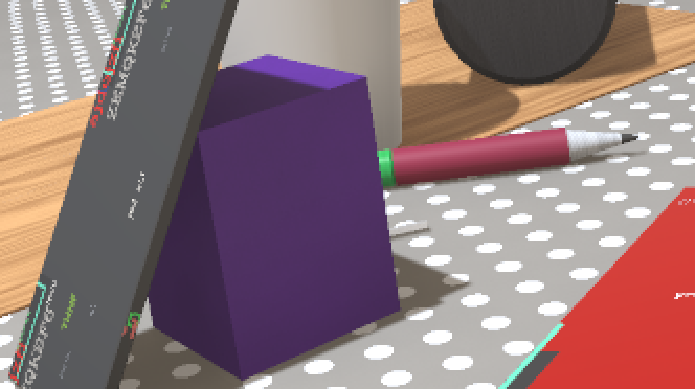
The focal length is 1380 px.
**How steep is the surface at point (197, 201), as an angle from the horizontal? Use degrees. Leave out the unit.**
90

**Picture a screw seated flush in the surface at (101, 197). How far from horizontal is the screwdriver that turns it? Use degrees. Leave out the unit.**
31

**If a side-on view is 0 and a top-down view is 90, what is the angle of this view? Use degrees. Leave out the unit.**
20

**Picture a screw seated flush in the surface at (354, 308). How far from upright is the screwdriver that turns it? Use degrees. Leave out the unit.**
90

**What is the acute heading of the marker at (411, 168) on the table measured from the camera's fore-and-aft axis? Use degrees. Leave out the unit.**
85

